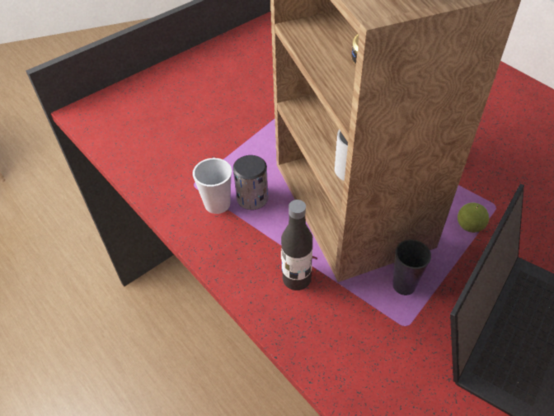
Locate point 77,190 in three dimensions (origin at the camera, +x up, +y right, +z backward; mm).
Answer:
(79, -886, -2478)

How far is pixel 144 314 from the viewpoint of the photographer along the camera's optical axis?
2071mm

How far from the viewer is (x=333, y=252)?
45.51 inches

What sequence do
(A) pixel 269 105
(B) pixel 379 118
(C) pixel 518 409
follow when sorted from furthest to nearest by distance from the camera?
(A) pixel 269 105 → (C) pixel 518 409 → (B) pixel 379 118

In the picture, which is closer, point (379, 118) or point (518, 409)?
point (379, 118)

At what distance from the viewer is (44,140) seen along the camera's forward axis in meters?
2.688

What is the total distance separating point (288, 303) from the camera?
110.2cm

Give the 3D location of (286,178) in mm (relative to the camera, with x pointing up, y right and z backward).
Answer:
(69, 23, -1295)

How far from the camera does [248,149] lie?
138.5 centimetres

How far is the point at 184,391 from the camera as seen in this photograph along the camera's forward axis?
1877mm

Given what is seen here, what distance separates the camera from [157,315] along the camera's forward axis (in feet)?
6.775

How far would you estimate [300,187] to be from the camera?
4.186 ft

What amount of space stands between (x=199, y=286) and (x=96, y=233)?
528 millimetres

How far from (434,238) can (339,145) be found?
32.0cm

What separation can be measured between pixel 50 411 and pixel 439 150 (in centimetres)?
157.9

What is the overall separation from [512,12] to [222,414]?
1521 mm

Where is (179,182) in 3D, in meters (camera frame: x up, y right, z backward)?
(0.060, -0.232, -1.319)

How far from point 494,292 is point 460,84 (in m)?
0.431

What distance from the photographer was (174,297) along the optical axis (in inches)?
83.18

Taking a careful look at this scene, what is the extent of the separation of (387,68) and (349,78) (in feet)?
0.617

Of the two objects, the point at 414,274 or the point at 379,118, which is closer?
the point at 379,118

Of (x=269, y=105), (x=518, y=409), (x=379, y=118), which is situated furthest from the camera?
(x=269, y=105)
